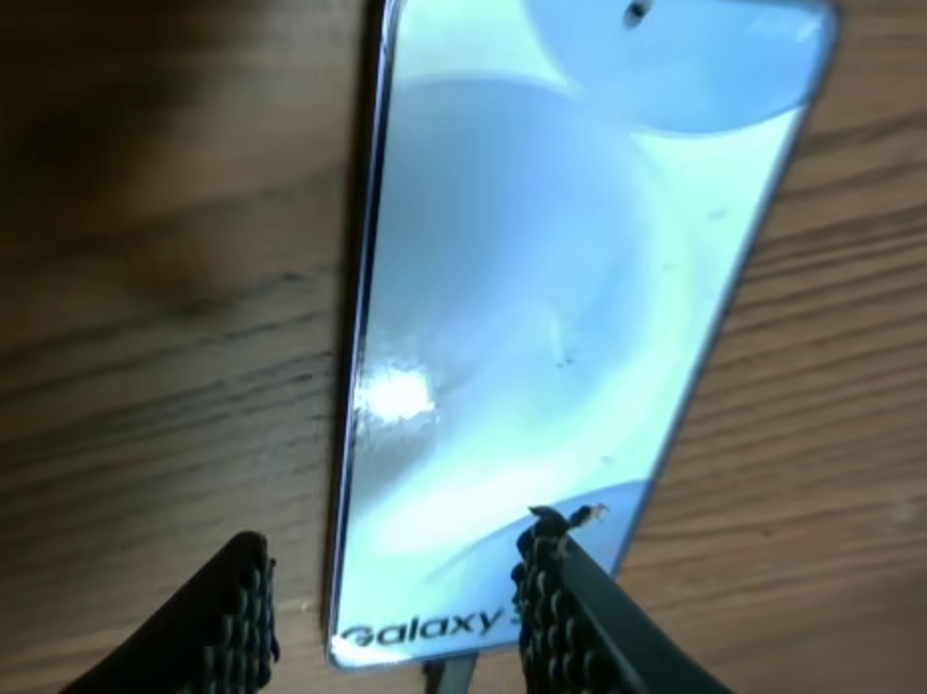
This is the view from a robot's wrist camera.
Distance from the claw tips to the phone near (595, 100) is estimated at 7.7 cm.
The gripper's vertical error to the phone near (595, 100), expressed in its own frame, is 6.2 cm up.
